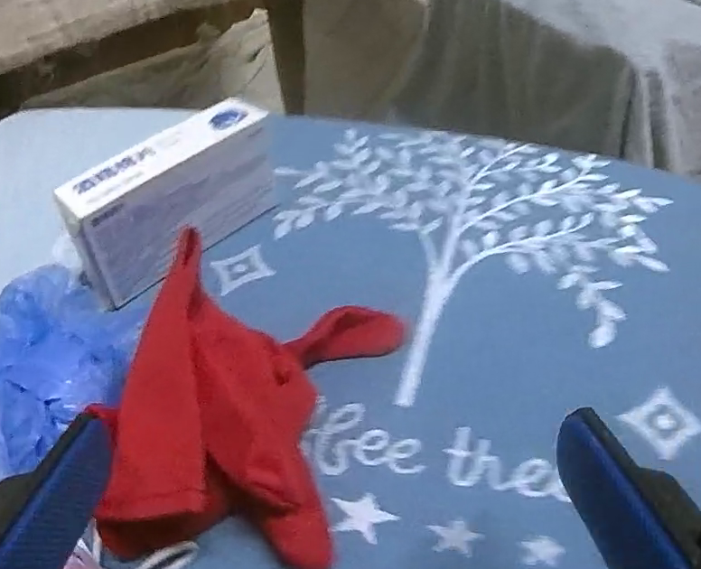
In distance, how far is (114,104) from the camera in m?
1.595

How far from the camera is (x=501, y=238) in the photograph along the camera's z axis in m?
0.253

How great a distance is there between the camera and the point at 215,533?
0.529ft

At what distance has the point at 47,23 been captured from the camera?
1.575 ft

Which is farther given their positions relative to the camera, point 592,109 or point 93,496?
point 592,109

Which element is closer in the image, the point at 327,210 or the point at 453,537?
the point at 453,537

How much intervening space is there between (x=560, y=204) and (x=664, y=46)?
1.760 feet

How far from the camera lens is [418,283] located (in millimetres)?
236

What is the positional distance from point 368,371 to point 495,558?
0.276 feet

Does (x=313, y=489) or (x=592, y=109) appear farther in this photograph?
(x=592, y=109)

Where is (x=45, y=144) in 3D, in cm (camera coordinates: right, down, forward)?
(-23.9, -10.8, 37.9)

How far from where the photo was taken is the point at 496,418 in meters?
0.185

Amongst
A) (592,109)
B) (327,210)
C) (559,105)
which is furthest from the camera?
(559,105)

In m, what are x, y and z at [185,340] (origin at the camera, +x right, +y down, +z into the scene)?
(-0.046, 0.016, 0.149)

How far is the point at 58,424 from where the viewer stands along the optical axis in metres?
0.155

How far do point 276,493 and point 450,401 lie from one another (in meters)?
0.076

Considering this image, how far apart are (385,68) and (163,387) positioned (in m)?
0.531

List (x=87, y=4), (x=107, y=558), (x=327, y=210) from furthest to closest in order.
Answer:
(x=87, y=4), (x=327, y=210), (x=107, y=558)

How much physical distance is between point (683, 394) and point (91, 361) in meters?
0.214

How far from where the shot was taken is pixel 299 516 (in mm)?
147

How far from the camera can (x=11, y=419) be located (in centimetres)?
15.5

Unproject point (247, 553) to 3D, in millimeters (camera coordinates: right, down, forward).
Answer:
(-31, 84, 156)
